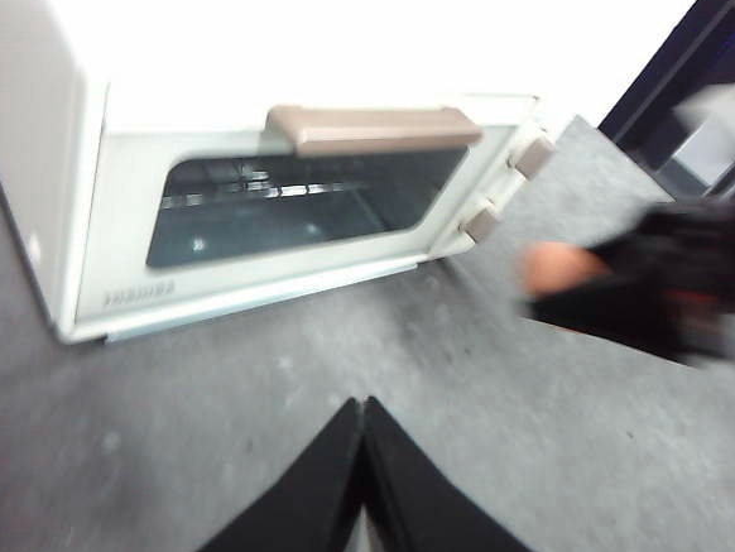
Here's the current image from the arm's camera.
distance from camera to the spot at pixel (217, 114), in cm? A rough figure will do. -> Maybe 26 centimetres.
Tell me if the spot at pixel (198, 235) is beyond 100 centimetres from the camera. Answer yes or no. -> No.
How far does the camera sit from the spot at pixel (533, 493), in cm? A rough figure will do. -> The camera is 43 centimetres from the spot at pixel (533, 493).
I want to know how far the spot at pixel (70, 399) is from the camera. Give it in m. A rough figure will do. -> I'd say 0.34 metres.
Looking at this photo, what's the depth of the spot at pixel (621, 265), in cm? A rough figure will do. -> That's 33 centimetres.
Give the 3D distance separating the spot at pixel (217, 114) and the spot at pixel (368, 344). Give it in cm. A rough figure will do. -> It's about 25 centimetres.
